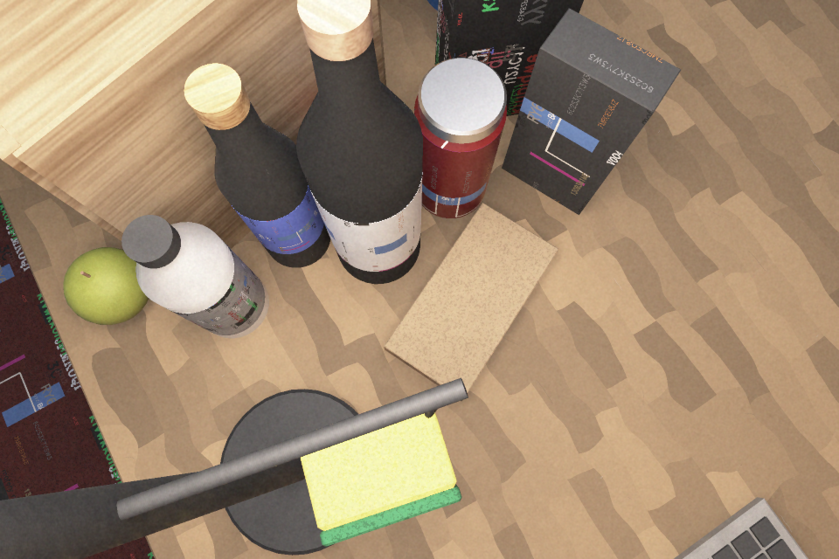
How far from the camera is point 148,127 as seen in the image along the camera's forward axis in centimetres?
34.1

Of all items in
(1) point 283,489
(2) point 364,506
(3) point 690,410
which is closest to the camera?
(2) point 364,506

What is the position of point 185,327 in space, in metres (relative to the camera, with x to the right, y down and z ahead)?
(-0.204, 0.042, 0.505)

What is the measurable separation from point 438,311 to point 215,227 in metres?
0.197

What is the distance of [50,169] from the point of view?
0.307 m

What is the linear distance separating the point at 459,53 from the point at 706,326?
1.034ft

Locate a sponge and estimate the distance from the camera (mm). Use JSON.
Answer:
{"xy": [380, 479], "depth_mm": 248}

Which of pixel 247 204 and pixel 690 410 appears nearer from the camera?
pixel 247 204

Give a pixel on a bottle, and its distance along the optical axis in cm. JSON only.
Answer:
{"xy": [258, 169], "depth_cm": 36.1}

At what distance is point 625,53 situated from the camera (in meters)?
0.378

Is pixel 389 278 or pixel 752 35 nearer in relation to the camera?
pixel 389 278

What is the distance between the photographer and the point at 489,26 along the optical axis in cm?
43.1

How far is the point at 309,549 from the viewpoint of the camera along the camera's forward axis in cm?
44.5

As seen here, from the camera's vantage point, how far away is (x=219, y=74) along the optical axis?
1.009ft

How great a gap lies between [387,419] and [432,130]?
0.916 ft

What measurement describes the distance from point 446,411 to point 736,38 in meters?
0.476

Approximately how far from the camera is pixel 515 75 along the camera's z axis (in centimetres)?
49.8

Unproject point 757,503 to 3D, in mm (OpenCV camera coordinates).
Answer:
(267, 177, 458)

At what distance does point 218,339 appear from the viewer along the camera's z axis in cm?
50.2
